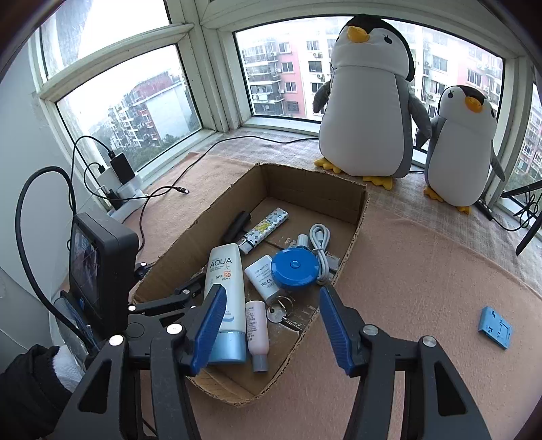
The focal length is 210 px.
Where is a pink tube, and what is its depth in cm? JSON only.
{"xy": [257, 330], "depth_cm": 18.2}
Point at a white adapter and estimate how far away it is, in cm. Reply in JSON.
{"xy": [262, 276], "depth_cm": 22.0}
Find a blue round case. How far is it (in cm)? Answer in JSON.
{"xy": [293, 268], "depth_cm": 20.5}
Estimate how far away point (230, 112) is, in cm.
52.9
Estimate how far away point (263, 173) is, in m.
0.30
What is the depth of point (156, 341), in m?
0.07
